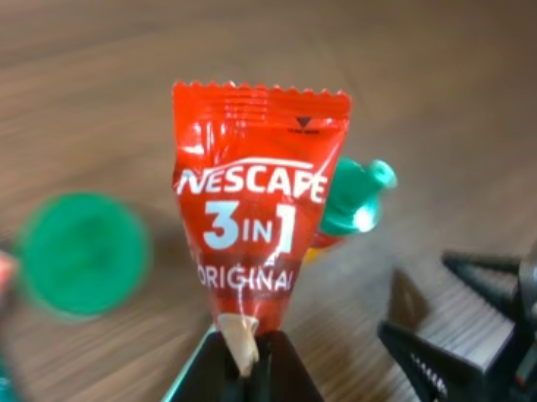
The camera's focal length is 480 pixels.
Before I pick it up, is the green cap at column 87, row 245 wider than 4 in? No
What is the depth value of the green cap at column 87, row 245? Roughly 254 mm
